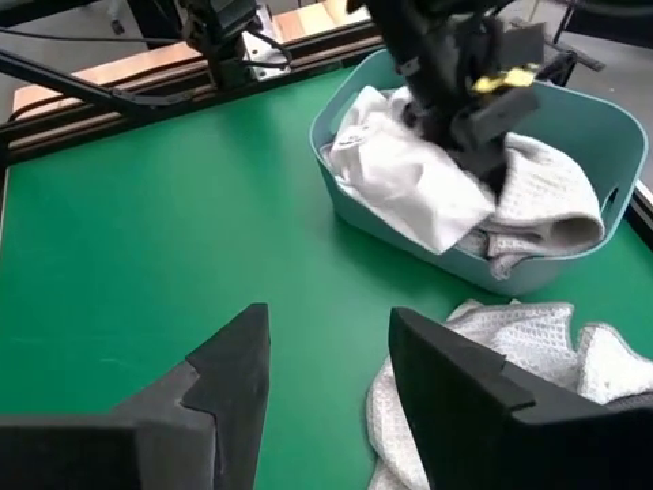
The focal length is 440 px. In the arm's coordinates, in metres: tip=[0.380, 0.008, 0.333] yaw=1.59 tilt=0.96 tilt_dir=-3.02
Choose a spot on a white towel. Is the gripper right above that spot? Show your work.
White towel: at (396, 172)
Where the gripper would land: (358, 480)
Gap right in the image ~ 0.055 m
Gap up in the image ~ 0.227 m
Image right, in the arm's axes = (cos(yaw), sin(yaw)) = (cos(1.59), sin(1.59)) = (-0.019, 1.000)
Image up, in the arm's axes = (-sin(yaw), cos(yaw)) = (-1.000, -0.019)
Move = gap right * image right + gap up * image up = 0.055 * (-0.019, 1.000) + 0.227 * (-1.000, -0.019) = (-0.228, 0.051) m
Goal = tip + move = (0.380, 0.008) + (-0.228, 0.051) = (0.152, 0.059) m
Distance to move = sqrt((-0.228)**2 + 0.051**2) = 0.234 m
Lined up (within 0.02 m)? 0.234 >= 0.02, so no
